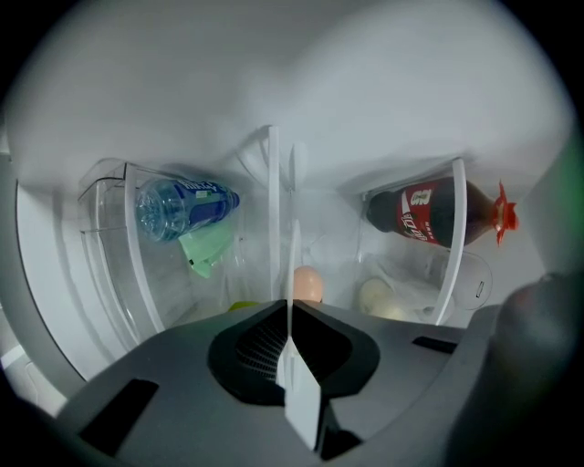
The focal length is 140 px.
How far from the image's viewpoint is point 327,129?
0.310 feet

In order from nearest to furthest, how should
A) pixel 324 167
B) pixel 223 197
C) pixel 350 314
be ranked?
pixel 350 314
pixel 324 167
pixel 223 197

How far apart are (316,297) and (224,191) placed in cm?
21.2

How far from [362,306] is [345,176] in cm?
35.0

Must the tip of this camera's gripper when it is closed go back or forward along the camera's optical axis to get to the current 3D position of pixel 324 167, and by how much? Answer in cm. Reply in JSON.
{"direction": "forward", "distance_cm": 7.4}

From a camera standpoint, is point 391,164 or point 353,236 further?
point 353,236

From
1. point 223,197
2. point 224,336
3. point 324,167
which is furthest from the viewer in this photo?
point 223,197

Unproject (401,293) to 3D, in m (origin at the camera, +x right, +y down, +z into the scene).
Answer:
(0.265, 0.144, 0.260)

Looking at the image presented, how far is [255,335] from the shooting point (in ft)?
0.220

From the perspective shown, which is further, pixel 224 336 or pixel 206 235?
pixel 206 235

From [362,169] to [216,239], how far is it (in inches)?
10.68

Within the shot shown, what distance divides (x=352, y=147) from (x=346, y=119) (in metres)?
0.046

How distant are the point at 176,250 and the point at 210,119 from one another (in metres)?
0.403

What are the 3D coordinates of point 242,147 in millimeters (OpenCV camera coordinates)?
(-48, -86, 121)

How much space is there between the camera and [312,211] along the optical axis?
365 millimetres

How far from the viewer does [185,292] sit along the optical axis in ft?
1.133

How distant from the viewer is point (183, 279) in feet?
1.140

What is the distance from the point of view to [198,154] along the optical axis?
0.403 ft

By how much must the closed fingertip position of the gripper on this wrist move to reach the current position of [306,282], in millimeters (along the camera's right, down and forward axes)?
(8, -2, 28)

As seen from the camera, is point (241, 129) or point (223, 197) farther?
point (223, 197)

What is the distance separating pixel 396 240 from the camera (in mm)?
364

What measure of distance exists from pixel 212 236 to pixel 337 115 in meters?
0.247

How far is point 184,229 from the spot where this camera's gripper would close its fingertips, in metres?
0.143

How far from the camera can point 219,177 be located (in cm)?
21.0

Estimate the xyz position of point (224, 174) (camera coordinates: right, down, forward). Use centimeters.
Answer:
(-10.7, -9.5, 20.2)

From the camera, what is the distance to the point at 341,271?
392 millimetres

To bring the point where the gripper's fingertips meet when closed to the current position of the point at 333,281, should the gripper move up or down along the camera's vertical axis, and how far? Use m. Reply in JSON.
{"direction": "down", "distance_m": 0.094}
